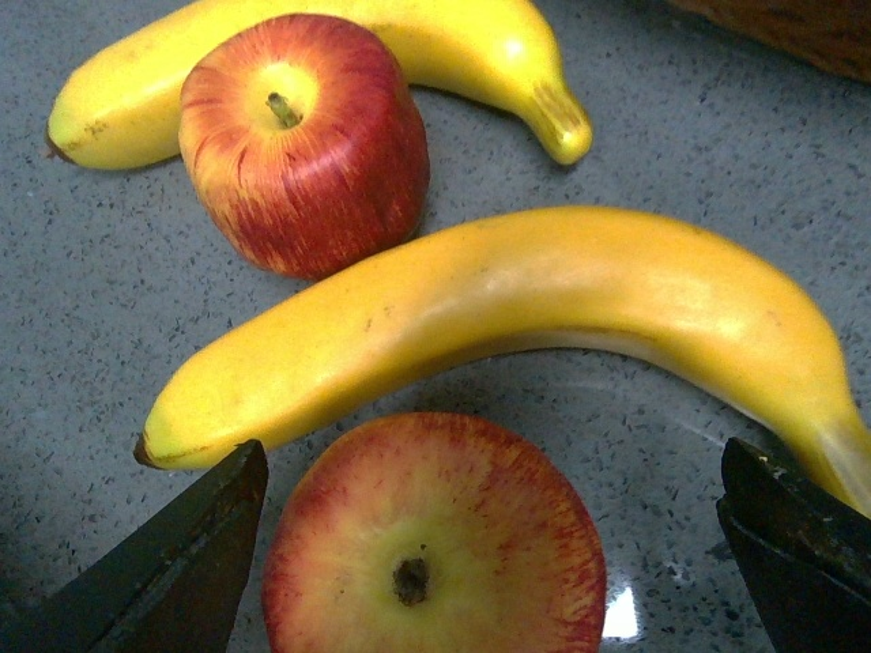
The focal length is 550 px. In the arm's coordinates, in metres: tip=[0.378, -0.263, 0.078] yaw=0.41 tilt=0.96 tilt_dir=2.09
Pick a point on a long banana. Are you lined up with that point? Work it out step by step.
Long banana: pixel (517, 306)
Where the gripper would land, going straight down: (482, 448)
Gap right in the image ≈ 0.008 m
Gap up in the image ≈ 0.042 m
Image right, in the arm's axes = (cos(yaw), sin(yaw)) = (cos(0.41), sin(0.41)) = (0.917, 0.399)
Image up, in the arm's axes = (-sin(yaw), cos(yaw)) = (-0.399, 0.917)
Move = gap right * image right + gap up * image up = 0.008 * (0.917, 0.399) + 0.042 * (-0.399, 0.917) = (-0.009, 0.042) m
Goal = tip + move = (0.378, -0.263) + (-0.009, 0.042) = (0.369, -0.221) m
Length of the move = sqrt((-0.009)^2 + 0.042^2) = 0.043 m
Lined up (within 0.02 m)? 0.043 >= 0.02, so no
